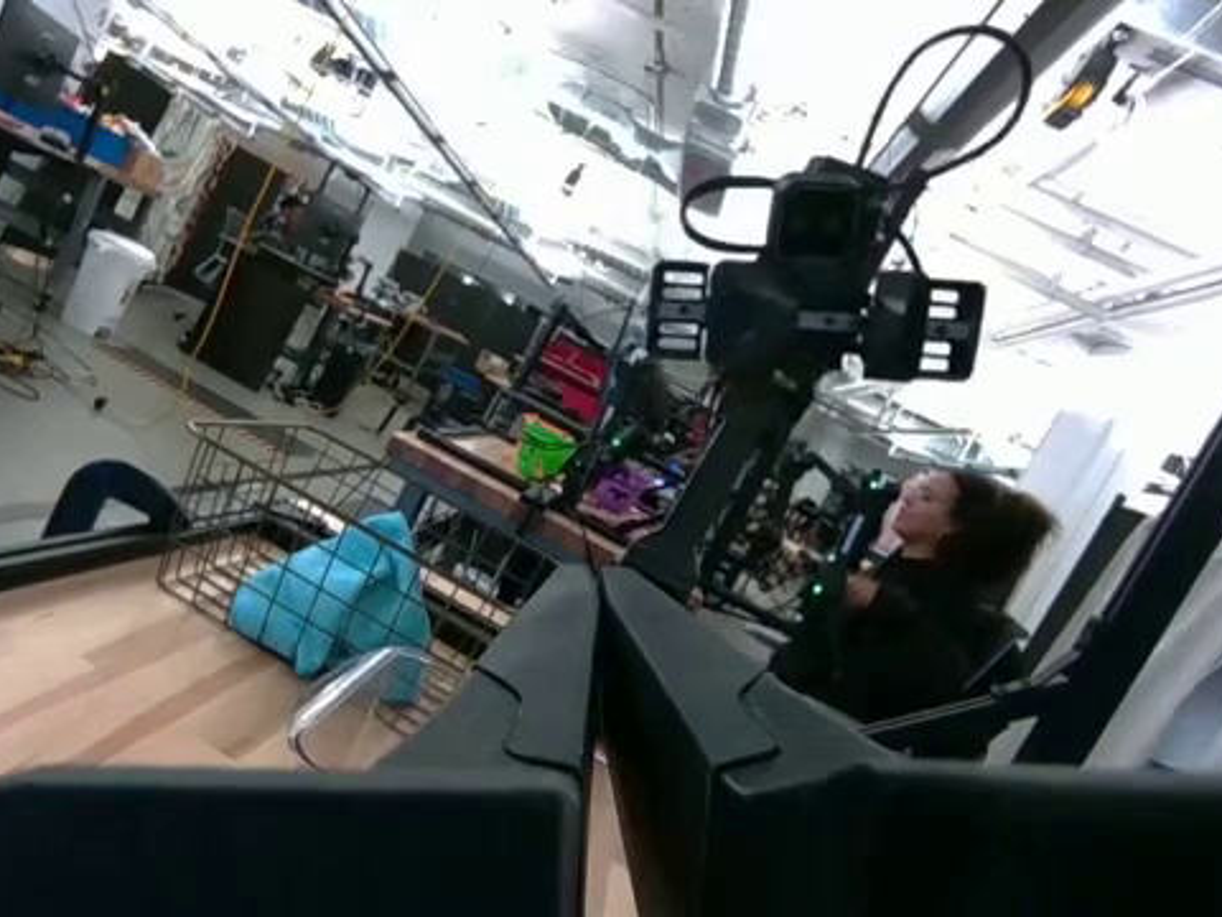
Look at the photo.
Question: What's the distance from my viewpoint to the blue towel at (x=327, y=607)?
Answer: approx. 579 mm

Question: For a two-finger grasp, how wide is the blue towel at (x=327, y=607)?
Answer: approx. 85 mm

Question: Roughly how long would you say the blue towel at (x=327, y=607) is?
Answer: approx. 136 mm

